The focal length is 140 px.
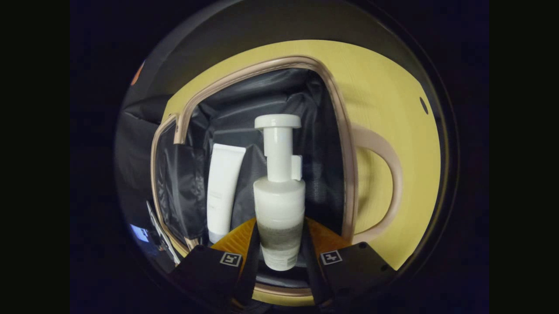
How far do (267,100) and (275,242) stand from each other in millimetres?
197

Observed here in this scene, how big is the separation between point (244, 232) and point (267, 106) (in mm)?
180

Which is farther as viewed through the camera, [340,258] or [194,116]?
[194,116]

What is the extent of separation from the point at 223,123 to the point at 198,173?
0.348 ft

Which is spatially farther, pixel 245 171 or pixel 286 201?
pixel 245 171

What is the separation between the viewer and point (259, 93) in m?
0.173

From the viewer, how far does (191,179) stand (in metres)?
0.214

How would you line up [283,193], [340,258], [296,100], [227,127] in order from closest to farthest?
[340,258] < [283,193] < [296,100] < [227,127]

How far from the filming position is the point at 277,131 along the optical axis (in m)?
0.093

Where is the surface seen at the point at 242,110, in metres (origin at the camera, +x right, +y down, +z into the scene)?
(-0.055, -0.106, 0.203)

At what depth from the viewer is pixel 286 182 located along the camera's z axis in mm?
100

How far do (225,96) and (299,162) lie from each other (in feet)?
0.564

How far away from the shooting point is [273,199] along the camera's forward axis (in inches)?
3.66

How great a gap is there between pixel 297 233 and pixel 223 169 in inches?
5.77

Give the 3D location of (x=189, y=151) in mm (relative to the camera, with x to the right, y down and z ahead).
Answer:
(-150, -36, 209)

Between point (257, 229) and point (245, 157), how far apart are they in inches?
4.66

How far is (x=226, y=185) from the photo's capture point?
0.656 ft

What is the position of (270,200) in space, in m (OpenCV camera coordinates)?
(-0.005, 0.023, 0.094)

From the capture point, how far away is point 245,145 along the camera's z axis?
0.198 m

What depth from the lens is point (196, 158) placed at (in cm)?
22.1

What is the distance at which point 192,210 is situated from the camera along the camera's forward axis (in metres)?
0.210

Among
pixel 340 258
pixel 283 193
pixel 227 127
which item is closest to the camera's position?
pixel 340 258

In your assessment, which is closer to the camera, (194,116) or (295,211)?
(295,211)
